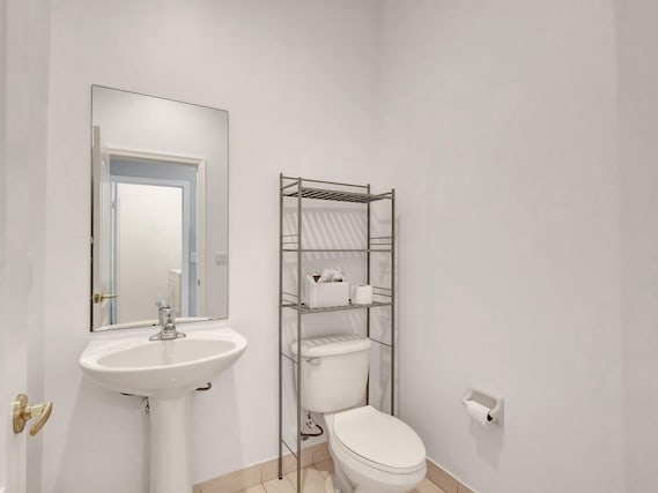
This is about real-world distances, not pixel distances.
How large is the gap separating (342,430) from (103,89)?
1818 mm

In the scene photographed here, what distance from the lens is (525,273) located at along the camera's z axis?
1.38 m

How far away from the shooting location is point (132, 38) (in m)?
1.48

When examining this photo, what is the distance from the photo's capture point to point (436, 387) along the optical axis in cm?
176

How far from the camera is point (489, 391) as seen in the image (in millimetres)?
1507

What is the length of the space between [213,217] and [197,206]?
0.09 m

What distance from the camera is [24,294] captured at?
2.16 feet

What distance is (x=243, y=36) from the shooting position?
173 cm

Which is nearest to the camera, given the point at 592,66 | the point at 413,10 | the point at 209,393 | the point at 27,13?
the point at 27,13

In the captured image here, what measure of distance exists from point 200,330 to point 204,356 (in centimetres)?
15

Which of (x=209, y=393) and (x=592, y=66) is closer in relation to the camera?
(x=592, y=66)

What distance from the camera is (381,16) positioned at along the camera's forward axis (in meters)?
2.16

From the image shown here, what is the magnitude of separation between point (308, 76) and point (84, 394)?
187 centimetres

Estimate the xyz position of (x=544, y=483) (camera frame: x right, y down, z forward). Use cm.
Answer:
(82, 91, 132)

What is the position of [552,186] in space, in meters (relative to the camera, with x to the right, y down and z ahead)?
(0.84, -0.23, 1.30)

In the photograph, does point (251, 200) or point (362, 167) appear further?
point (362, 167)

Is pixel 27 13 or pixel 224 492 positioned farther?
pixel 224 492

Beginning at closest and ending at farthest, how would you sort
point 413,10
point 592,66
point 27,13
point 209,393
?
point 27,13
point 592,66
point 209,393
point 413,10

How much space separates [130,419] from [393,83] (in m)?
2.21

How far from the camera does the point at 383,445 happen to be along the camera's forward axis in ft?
4.79

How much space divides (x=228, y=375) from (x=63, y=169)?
115cm

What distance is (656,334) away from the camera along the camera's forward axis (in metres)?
1.05

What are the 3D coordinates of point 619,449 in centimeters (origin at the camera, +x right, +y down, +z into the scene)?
(94, 66, 112)
